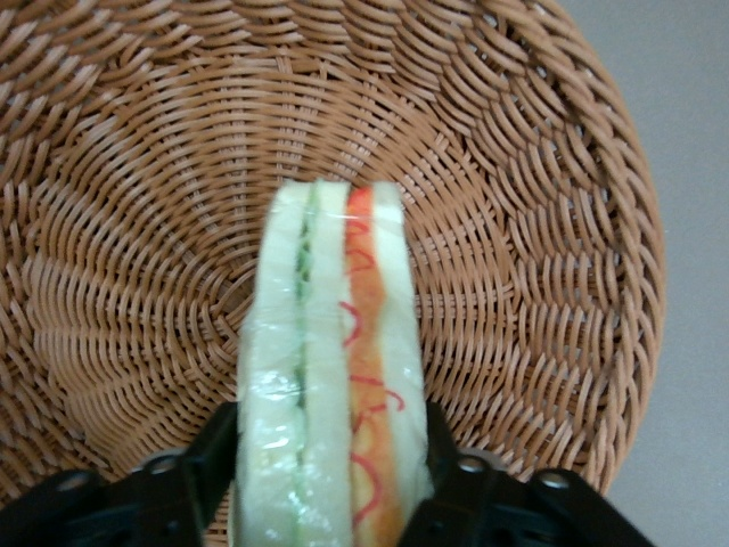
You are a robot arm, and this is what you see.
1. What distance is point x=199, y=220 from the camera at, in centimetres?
Approximately 19 cm.
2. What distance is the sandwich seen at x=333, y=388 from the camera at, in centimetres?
Approximately 13 cm.
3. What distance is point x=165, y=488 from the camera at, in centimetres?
Approximately 10 cm.
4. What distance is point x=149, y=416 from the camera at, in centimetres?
Approximately 20 cm.
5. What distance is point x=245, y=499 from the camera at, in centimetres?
Approximately 12 cm.
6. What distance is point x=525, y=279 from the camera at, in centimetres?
Approximately 19 cm.
